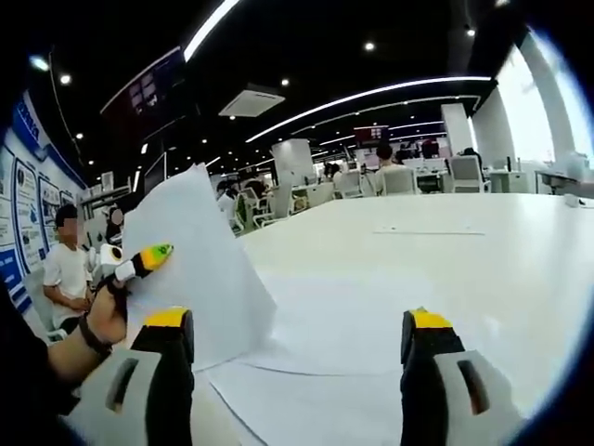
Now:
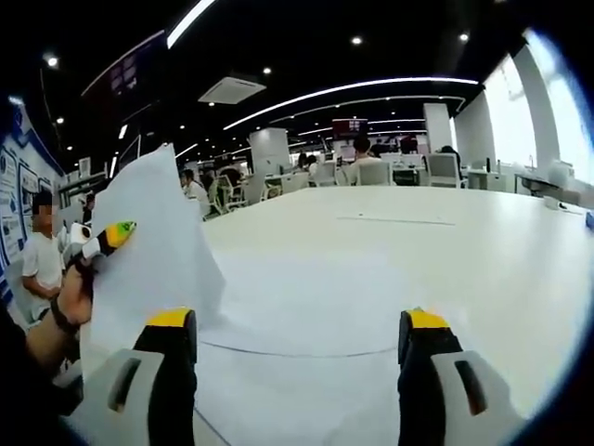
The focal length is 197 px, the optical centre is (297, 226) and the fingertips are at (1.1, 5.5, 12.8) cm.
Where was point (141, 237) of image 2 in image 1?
[179, 260]
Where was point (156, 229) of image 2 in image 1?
[194, 251]
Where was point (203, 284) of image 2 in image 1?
[252, 308]
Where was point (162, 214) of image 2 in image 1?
[201, 237]
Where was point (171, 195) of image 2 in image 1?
[208, 217]
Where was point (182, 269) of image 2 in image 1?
[227, 293]
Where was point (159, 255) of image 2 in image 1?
[200, 279]
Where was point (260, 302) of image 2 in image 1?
[307, 324]
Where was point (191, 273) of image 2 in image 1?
[238, 297]
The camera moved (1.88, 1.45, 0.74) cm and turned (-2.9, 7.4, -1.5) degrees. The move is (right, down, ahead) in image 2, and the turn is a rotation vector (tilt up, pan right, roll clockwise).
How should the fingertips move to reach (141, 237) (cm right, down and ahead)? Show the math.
Match in image 1: (179, 260)
Lens distortion: too large to triangulate
Depth by eye ~ 19.2 cm
Right of the camera ~ -19.7 cm
Down from the camera ~ 1.3 cm
From the fingertips = (right, down, depth) - fingertips = (-19.7, 1.3, 19.2) - (1.1, 5.5, 12.8) = (-20.8, -4.2, 6.4) cm
Between the fingers? no
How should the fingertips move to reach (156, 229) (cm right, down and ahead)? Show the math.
Match in image 1: (194, 251)
Lens distortion: too large to triangulate
Depth by eye ~ 19.8 cm
Right of the camera ~ -17.3 cm
Down from the camera ~ 0.3 cm
From the fingertips = (right, down, depth) - fingertips = (-17.3, 0.3, 19.8) - (1.1, 5.5, 12.8) = (-18.4, -5.2, 7.0) cm
Between the fingers? no
